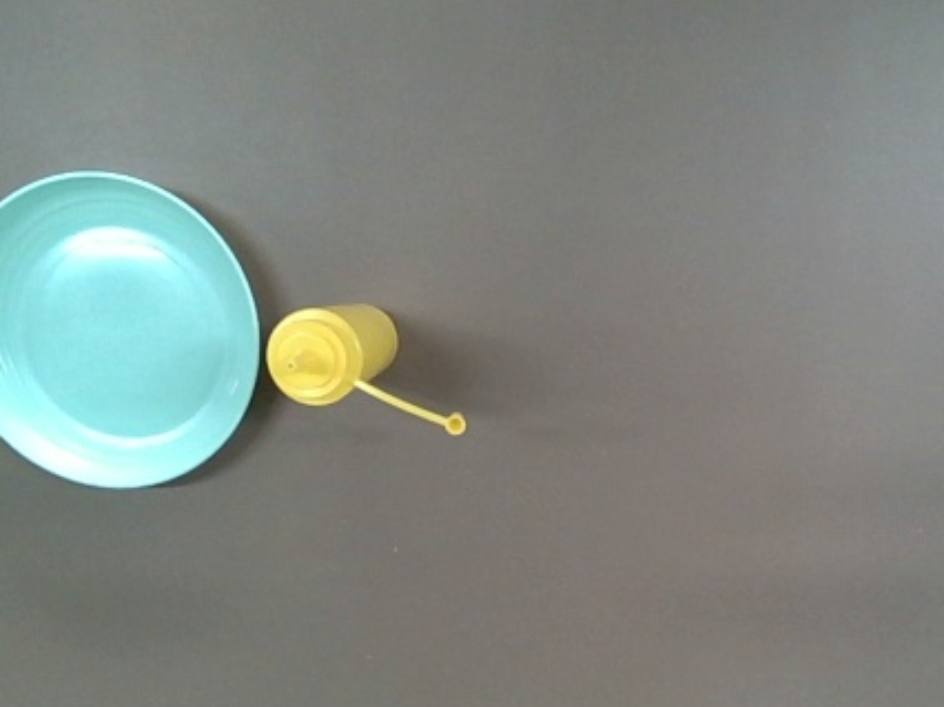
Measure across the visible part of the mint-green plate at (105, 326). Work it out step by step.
Real size ~ 19.7 cm
Opposite edges: (104, 173), (104, 486)
Size in pixels = 486 - 173 = 313 px
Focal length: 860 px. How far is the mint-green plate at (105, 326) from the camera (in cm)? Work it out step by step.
Depth = focal length * real size / size in pixels = 860 * 19.7 / 313 = 54.1 cm
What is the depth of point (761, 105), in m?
0.524
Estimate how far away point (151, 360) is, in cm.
56.0
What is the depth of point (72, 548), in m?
0.594
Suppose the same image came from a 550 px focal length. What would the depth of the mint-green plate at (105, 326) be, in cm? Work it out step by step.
Depth = focal length * real size / size in pixels = 550 * 19.7 / 313 = 34.6 cm
